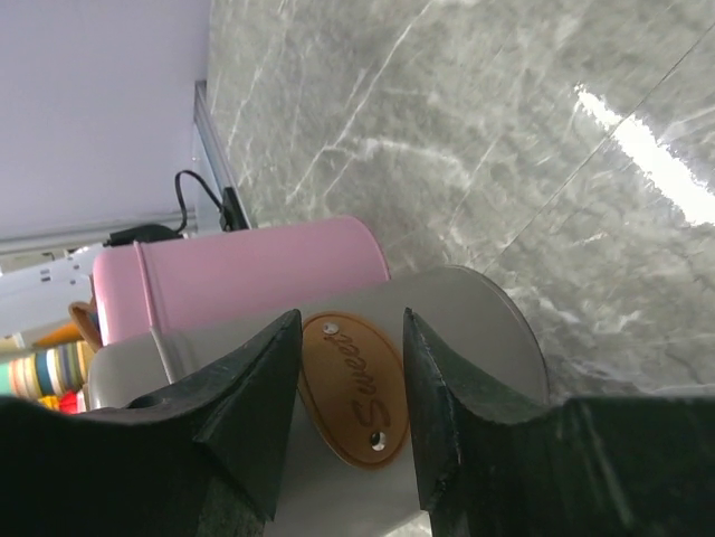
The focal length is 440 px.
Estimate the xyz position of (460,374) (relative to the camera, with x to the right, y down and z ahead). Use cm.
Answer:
(2.0, 2.2, 9.0)

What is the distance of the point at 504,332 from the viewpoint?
0.185 metres

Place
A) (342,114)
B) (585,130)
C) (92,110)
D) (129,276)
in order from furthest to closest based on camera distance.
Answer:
(92,110) > (342,114) > (129,276) > (585,130)

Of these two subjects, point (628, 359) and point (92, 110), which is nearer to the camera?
point (628, 359)

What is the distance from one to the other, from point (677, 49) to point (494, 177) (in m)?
0.079

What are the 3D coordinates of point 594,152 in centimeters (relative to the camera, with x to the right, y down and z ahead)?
(8.0, -4.0, 15.3)

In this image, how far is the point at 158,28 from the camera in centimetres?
57.2

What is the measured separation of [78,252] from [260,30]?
31.5 cm

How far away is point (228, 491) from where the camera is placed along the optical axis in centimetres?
7.5

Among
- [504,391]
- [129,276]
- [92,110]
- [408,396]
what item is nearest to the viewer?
[504,391]

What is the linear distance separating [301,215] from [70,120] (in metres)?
0.464

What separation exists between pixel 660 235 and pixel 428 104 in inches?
5.03

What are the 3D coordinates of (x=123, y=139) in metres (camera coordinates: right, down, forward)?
(-0.383, -0.200, 0.688)

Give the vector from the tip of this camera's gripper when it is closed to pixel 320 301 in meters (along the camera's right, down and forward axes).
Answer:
(-0.013, -0.004, 0.031)

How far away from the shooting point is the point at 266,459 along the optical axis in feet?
0.328

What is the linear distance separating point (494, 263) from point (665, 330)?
2.96 inches

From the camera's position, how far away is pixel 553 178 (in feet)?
0.554

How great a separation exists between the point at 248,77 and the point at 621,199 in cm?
41.6

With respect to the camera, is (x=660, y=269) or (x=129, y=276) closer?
(x=660, y=269)

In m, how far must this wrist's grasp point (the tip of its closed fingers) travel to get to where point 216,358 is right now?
0.048

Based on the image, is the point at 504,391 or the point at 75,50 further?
the point at 75,50

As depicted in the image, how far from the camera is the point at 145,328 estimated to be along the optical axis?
0.700 ft

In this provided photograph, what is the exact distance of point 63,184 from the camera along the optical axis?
70.8 cm

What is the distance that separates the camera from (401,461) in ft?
0.479

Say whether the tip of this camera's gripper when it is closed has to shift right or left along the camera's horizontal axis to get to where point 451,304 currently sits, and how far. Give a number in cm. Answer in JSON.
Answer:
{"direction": "right", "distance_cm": 4.2}

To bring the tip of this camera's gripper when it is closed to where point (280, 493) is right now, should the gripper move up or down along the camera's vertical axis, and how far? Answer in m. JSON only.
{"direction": "down", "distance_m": 0.046}

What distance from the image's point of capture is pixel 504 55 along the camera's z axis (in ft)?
0.585
